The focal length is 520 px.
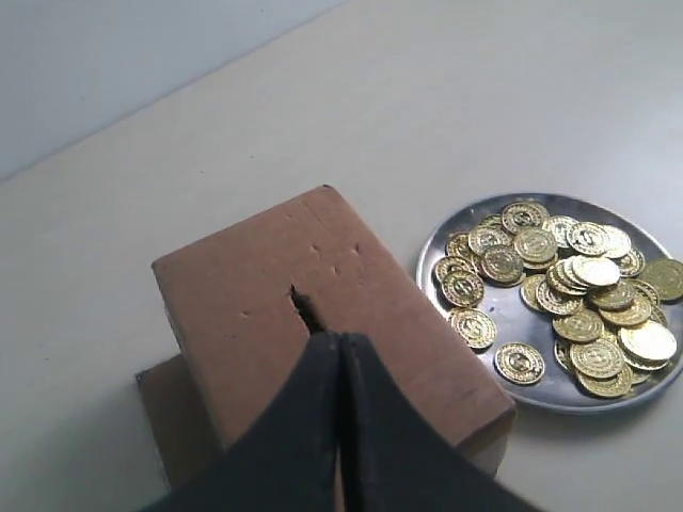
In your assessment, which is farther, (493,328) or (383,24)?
(383,24)

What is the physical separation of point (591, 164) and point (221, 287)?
1.246 ft

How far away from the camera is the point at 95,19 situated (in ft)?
1.762

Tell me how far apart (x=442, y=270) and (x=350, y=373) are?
34.7 cm

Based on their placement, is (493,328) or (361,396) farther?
(493,328)

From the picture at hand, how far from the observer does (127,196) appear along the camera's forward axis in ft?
1.741

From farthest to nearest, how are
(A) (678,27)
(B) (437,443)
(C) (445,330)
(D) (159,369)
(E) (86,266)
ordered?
1. (A) (678,27)
2. (E) (86,266)
3. (D) (159,369)
4. (C) (445,330)
5. (B) (437,443)

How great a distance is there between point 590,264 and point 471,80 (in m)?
0.280

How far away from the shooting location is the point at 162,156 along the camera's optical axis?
1.861ft

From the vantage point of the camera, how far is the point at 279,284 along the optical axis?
12.45 inches

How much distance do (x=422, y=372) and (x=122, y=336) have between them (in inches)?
10.43

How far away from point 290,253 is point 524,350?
19.1 centimetres

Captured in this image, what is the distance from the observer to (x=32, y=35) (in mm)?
506

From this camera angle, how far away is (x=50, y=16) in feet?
1.664

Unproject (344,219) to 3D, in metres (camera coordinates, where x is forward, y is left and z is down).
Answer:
(0.345, -0.003, -0.009)

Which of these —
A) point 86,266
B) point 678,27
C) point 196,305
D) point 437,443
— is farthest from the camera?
point 678,27

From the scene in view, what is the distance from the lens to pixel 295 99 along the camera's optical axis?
61.6 cm

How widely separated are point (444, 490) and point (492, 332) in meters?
0.353

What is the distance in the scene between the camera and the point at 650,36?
638 mm

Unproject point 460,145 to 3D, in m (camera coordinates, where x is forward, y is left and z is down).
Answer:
(0.541, -0.125, -0.089)

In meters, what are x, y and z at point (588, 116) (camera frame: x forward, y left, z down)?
(0.554, -0.260, -0.121)

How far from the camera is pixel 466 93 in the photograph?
0.597 metres

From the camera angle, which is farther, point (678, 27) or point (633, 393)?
point (678, 27)
